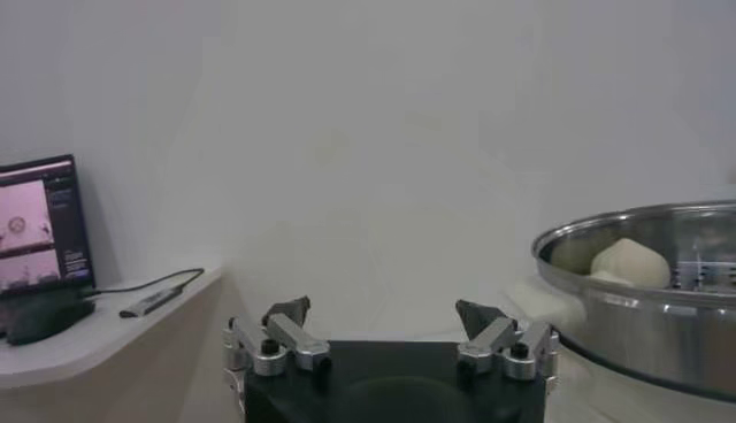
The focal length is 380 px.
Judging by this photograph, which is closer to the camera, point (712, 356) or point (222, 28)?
point (712, 356)

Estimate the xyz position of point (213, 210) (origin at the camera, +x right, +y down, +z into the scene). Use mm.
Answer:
(-284, -12, 694)

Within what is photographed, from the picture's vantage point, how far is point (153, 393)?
745mm

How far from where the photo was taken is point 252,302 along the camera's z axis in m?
0.71

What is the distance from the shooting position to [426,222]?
675mm

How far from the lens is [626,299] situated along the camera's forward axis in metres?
0.27

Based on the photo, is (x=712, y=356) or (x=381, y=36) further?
(x=381, y=36)

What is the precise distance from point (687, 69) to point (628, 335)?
23.59 inches

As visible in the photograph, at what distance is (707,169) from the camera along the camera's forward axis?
652mm

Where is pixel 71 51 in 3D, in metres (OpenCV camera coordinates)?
(-0.535, -0.301, 0.679)

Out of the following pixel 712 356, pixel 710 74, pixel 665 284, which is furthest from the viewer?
pixel 710 74

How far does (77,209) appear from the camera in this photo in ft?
2.26

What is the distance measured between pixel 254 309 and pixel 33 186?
1.507 feet

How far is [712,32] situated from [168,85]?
3.055 feet

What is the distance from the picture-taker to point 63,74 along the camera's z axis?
68.5 centimetres

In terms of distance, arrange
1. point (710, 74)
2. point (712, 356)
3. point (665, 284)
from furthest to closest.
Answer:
point (710, 74) → point (665, 284) → point (712, 356)

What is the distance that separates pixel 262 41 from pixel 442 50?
0.31 metres

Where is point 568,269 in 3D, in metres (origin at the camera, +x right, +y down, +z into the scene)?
(0.239, 0.062, 0.449)

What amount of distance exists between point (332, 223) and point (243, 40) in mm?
355

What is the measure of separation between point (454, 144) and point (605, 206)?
0.947 feet

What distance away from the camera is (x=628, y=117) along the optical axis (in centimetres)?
64.5

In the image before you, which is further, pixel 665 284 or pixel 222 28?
pixel 222 28

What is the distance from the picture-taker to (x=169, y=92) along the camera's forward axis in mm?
675
